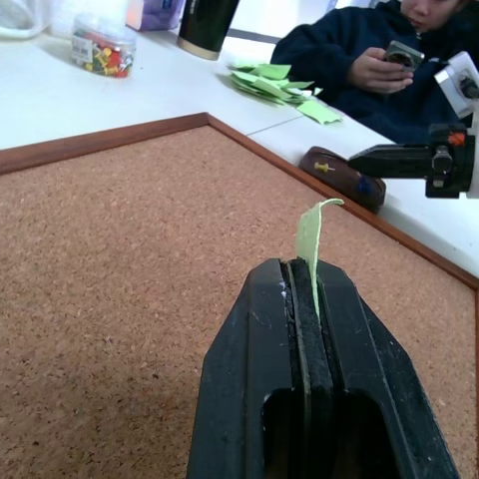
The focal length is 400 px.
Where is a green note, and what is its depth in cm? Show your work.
Position in the image: (311, 109)
Edges: (303, 103), (334, 121)
Size in the image = sqrt((334 - 303)^2 + (121 - 103)^2) = 36 px
True size ≈ 5.5 cm
Distance from the camera = focal length * true size / size in the image = 400 * 5.5 / 36 = 61.1 cm
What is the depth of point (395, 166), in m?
0.322
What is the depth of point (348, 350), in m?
0.062
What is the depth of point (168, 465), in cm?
12.1
